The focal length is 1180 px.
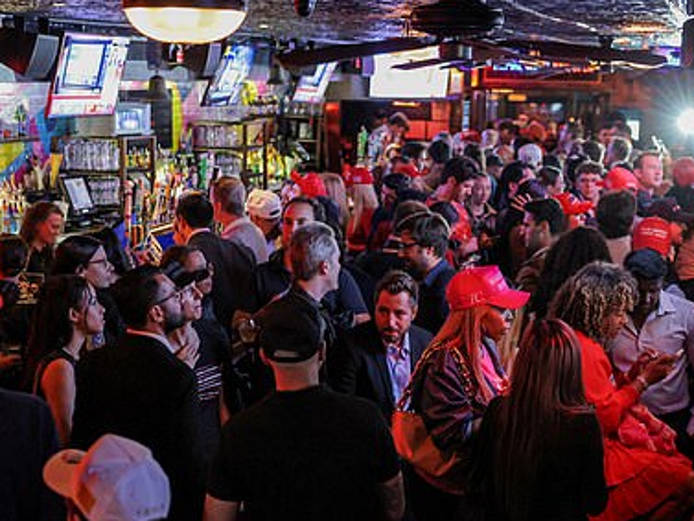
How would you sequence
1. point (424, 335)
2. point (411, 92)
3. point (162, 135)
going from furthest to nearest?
point (411, 92)
point (162, 135)
point (424, 335)

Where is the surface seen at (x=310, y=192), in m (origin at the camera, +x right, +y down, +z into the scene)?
(-0.26, -0.48, 8.34)

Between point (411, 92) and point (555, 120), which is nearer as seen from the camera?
point (411, 92)

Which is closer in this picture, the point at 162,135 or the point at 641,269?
the point at 641,269

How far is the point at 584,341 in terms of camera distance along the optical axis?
13.7ft

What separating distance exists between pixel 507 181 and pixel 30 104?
420 cm

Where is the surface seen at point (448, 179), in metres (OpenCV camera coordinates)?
(0.80, -0.64, 9.41)

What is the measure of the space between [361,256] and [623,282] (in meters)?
2.44

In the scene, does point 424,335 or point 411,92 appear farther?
point 411,92

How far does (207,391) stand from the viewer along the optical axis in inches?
184

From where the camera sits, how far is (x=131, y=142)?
11418 mm

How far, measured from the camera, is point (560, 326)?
344 centimetres

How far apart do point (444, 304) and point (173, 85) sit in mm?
7981

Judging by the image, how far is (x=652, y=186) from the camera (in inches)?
440

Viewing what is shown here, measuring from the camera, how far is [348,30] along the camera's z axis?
1051cm

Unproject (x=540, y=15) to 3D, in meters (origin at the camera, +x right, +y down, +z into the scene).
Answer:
(1.27, -1.61, 7.88)

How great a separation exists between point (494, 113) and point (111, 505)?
862 inches

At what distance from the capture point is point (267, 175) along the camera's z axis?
1455 centimetres

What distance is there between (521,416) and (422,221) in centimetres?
218

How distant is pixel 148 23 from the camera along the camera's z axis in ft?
13.2

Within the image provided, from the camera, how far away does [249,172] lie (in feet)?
45.5

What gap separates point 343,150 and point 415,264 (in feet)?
39.6

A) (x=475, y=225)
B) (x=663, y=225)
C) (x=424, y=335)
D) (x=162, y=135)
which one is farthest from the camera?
(x=162, y=135)
